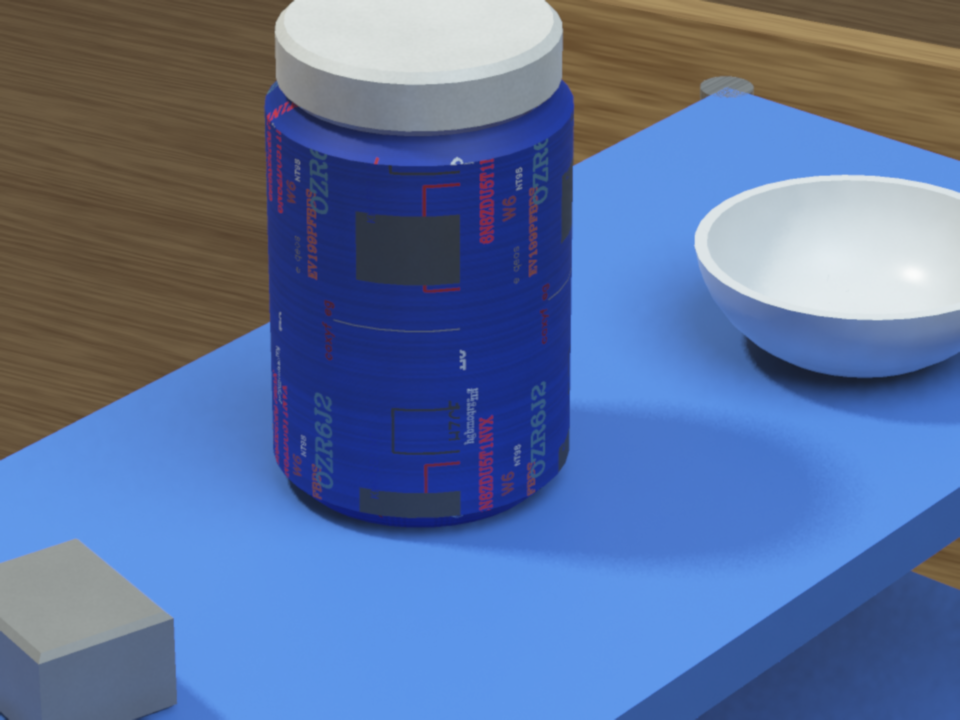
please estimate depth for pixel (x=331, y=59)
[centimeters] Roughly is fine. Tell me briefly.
Approximately 86 cm.
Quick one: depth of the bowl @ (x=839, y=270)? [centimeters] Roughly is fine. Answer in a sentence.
The depth is 101 cm.
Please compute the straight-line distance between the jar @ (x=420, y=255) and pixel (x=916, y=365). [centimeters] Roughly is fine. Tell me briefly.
Straight line: 15 cm.
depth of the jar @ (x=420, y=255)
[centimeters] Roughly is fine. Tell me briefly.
Roughly 87 cm from the viewpoint.
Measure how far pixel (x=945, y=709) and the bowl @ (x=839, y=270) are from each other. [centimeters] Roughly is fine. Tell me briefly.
Just about 14 cm.
